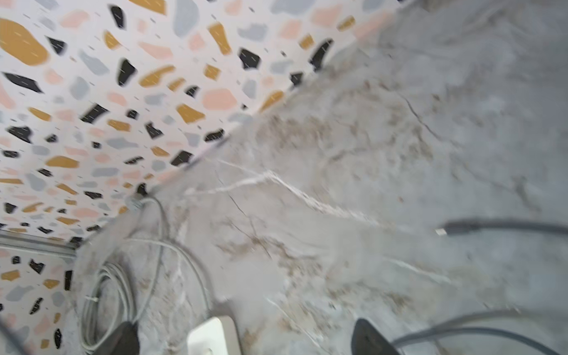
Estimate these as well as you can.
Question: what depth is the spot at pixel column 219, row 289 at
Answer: 43 cm

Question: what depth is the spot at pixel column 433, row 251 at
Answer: 30 cm

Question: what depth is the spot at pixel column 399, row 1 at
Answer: 42 cm

